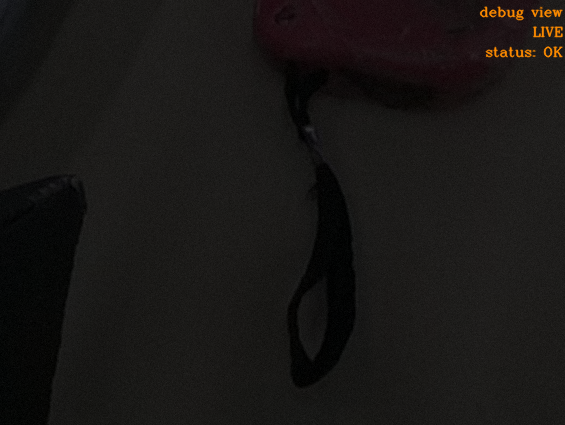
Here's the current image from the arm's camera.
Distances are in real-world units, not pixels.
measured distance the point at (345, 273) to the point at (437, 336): 2.1 cm
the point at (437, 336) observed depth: 16.6 cm
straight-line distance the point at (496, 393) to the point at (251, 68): 8.3 cm
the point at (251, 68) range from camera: 18.7 cm
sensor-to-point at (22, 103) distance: 18.3 cm
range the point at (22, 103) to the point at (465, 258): 9.8 cm
